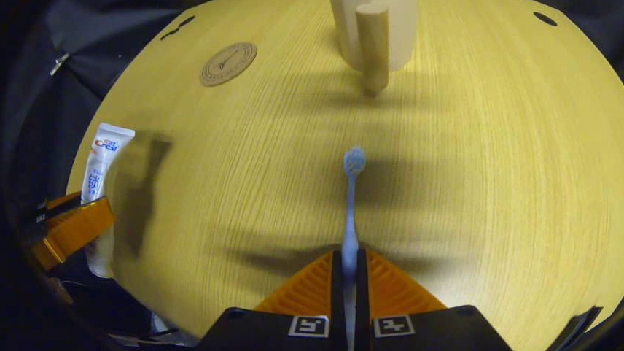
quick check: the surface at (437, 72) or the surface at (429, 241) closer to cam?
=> The surface at (429, 241)
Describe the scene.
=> A gripper with orange fingers holds a toothbrush over a pale wooden table. A pale cup with a handle and a brown disc sit toward the far side. At the left, another orange gripper is at a white tube of toothpaste.
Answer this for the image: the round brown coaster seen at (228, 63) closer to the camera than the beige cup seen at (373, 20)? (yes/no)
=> No
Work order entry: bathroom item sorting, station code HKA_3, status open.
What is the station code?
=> HKA_3
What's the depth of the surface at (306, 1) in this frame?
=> 30.0 cm
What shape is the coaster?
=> Round and flat
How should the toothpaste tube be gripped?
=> Hold it gently so that the soft tube isn't squeezed hard.
